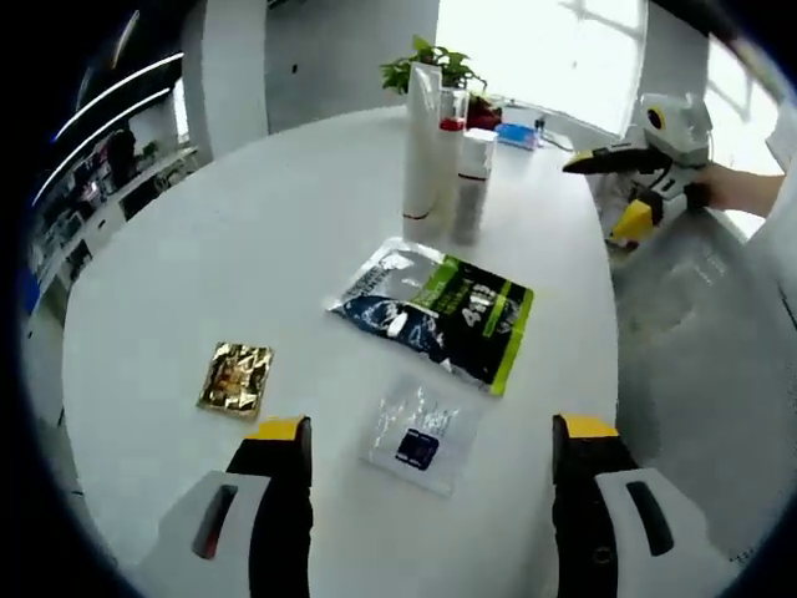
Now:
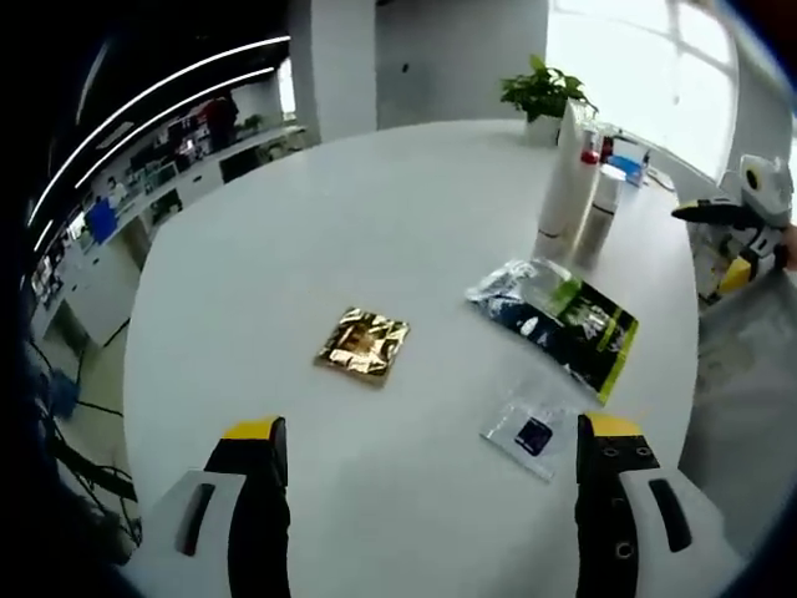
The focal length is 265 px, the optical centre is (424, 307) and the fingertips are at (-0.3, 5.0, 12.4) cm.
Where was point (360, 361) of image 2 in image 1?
[233, 398]
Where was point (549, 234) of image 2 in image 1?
[415, 216]
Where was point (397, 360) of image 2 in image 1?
[266, 390]
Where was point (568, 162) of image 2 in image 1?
[422, 132]
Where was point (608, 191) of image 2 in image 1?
[475, 155]
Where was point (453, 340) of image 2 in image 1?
[318, 357]
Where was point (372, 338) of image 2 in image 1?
[241, 370]
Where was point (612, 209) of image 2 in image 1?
[482, 175]
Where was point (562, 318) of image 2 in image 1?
[436, 307]
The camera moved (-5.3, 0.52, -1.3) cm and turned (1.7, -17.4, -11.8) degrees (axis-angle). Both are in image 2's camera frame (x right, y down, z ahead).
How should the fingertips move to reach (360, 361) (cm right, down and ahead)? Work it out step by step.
Same point in image 1: (233, 398)
Lens distortion: too large to triangulate
Depth ~ 19.9 cm
Right of the camera ~ -5.0 cm
Down from the camera ~ 4.2 cm
Offset = (right, down, depth) - fingertips = (-5.0, 4.2, 19.9) - (-0.3, 5.0, 12.4) = (-4.7, -0.8, 7.5) cm
Between the fingers? no
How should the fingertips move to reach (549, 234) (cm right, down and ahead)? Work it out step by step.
Same point in image 1: (415, 216)
Lens distortion: too large to triangulate
Depth ~ 26.3 cm
Right of the camera ~ 14.0 cm
Down from the camera ~ -8.1 cm
Offset = (right, down, depth) - fingertips = (14.0, -8.1, 26.3) - (-0.3, 5.0, 12.4) = (14.3, -13.1, 13.9) cm
Between the fingers? no
